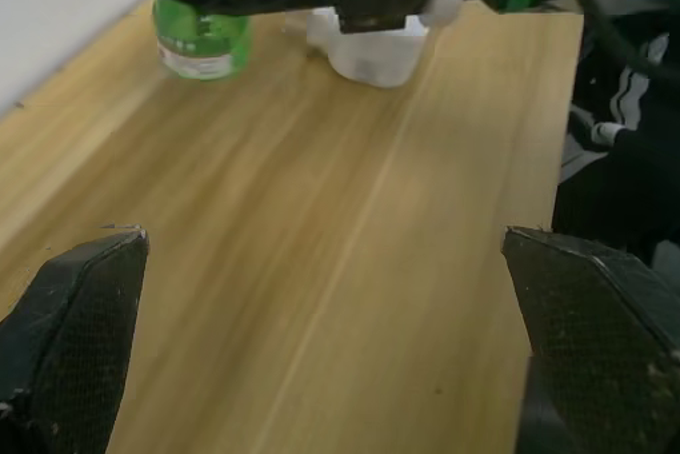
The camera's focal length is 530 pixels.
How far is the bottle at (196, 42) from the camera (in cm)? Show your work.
Physical size ≈ 4.5 cm
Edges: (156, 31), (247, 56)
Size in pixels = √((247 - 156)² + (56 - 31)²) = 94 px
Depth = focal length × physical size / size in pixels = 530 × 4.5 / 94 = 25.4 cm
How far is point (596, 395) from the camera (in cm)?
7.3
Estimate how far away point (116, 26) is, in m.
0.337
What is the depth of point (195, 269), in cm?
24.5
